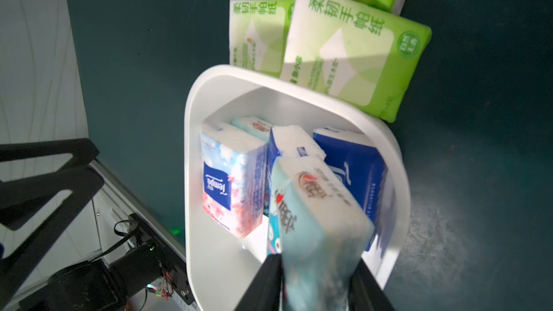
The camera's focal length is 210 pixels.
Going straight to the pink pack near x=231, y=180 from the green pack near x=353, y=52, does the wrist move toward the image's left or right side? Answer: left
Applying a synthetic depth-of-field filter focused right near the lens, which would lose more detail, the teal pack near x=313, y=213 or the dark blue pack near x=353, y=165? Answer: the dark blue pack
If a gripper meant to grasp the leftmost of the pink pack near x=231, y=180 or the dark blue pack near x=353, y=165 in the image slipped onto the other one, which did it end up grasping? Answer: the dark blue pack
